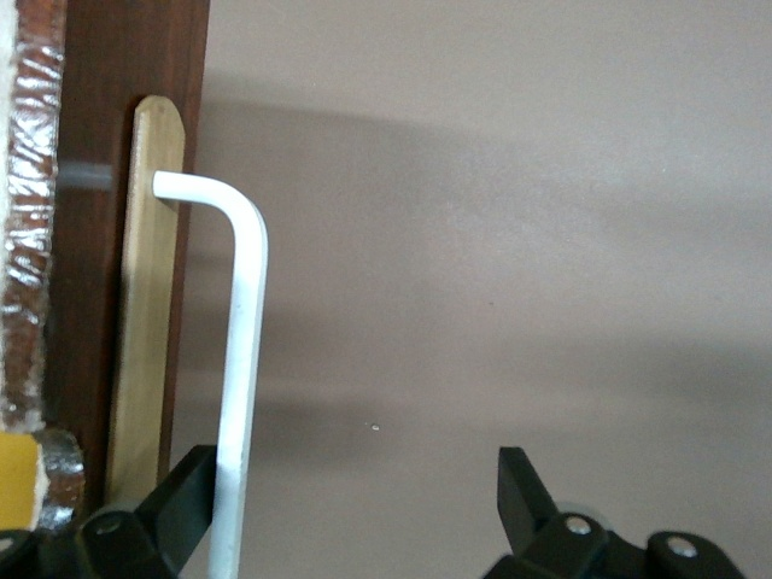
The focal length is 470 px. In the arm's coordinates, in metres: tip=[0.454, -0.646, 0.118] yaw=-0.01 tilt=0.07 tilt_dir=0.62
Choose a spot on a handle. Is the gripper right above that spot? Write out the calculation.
Handle: pixel (247, 350)
Going straight down, the gripper lands at: (361, 385)
Gap right in the image ≈ -0.030 m
Gap up in the image ≈ 0.049 m
Image right, in the arm's axes = (cos(yaw), sin(yaw)) = (cos(-0.01), sin(-0.01)) = (1.000, -0.010)
Image up, in the arm's axes = (-sin(yaw), cos(yaw)) = (0.010, 1.000)
Move = gap right * image right + gap up * image up = -0.030 * (1.000, -0.010) + 0.049 * (0.010, 1.000) = (-0.030, 0.049) m
New position = tip + move = (0.454, -0.646) + (-0.030, 0.049) = (0.424, -0.597) m
Distance to move = sqrt((-0.030)^2 + 0.049^2) = 0.057 m
Lined up (within 0.02 m)? 0.057 >= 0.02, so no
